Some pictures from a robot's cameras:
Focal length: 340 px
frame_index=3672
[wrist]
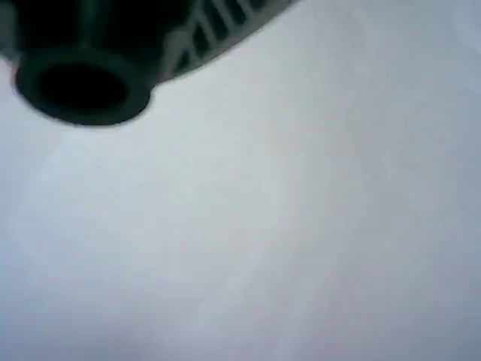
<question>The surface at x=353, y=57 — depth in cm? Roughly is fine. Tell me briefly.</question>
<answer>Depth: 17 cm.</answer>
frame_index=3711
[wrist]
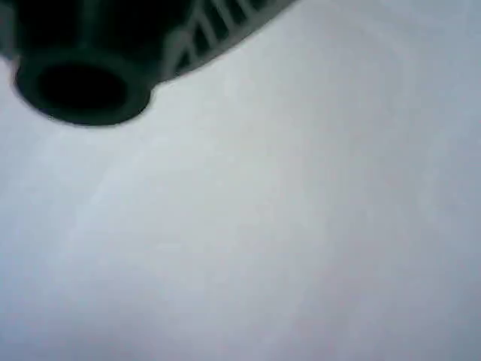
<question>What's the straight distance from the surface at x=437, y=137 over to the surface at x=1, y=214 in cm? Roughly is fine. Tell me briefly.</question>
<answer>Approximately 27 cm.</answer>
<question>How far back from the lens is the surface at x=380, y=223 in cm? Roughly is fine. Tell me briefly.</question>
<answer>Somewhere near 21 cm.</answer>
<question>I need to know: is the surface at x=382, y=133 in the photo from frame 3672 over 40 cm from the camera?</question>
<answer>no</answer>
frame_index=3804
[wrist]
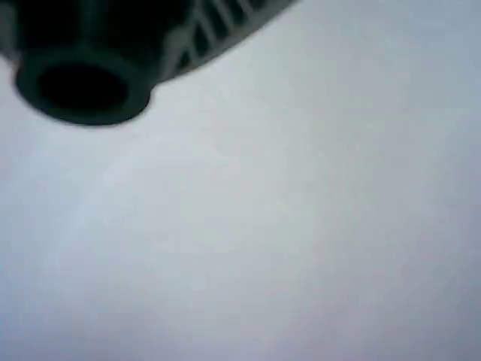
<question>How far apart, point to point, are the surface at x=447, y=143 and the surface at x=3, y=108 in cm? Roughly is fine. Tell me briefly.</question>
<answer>Roughly 25 cm in a straight line.</answer>
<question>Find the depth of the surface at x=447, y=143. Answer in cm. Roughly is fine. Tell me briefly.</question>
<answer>Roughly 19 cm.</answer>
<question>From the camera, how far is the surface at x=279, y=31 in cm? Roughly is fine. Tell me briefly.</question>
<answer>17 cm or so.</answer>
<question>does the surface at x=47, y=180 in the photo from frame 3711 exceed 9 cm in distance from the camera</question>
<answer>yes</answer>
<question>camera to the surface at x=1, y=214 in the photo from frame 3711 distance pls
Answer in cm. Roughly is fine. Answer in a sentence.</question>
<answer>I'd say 22 cm.</answer>
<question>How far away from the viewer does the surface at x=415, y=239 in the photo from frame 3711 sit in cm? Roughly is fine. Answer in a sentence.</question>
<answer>I'd say 22 cm.</answer>
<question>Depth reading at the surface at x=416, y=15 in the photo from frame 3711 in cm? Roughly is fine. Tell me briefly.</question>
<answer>Roughly 17 cm.</answer>
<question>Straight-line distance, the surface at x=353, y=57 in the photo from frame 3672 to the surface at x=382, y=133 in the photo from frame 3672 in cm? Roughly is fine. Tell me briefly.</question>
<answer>Somewhere around 5 cm.</answer>
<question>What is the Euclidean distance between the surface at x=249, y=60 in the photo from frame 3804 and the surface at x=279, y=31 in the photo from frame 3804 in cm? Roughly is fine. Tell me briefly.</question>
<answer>Looks like 2 cm.</answer>
